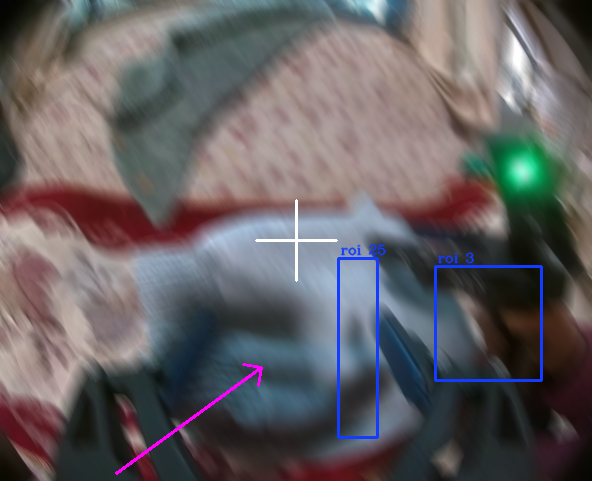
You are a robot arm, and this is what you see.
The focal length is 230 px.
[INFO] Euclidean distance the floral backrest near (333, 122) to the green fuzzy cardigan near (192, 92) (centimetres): 32.9
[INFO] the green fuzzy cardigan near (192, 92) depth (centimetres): 33.8
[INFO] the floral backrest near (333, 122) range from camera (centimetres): 48.6
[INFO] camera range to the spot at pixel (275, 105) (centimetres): 43.9
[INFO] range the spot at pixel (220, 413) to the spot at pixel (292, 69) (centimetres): 60.2
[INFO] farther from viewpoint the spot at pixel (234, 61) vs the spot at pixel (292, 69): spot at pixel (292, 69)
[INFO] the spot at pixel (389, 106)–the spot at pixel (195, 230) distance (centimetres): 61.2
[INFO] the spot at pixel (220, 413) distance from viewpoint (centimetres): 9.5
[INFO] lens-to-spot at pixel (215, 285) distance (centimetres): 11.9
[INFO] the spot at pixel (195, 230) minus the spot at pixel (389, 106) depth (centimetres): -11.5
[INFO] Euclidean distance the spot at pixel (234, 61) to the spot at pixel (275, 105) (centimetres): 14.3
